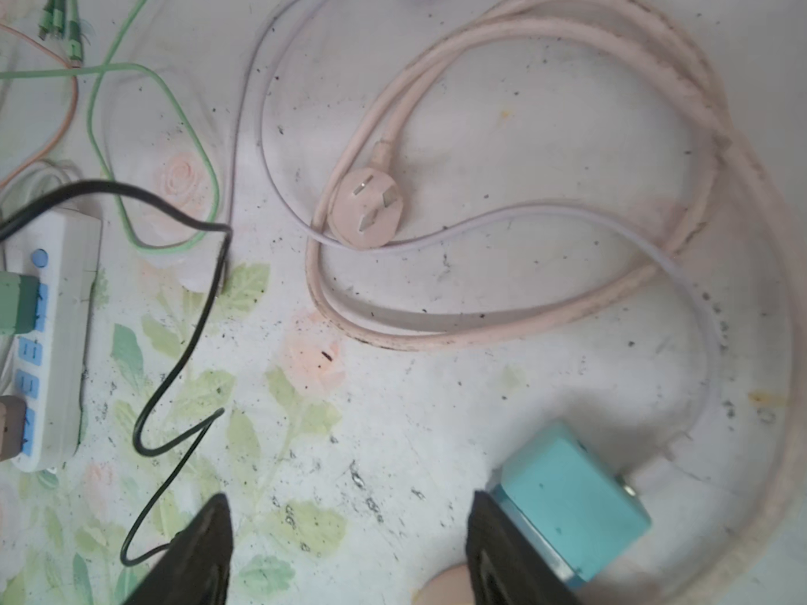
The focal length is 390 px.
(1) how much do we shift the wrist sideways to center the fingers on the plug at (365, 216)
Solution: Right: 10 mm
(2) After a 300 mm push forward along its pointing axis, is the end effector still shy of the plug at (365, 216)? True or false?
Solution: False
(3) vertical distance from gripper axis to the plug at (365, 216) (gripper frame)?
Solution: Up: 35 mm
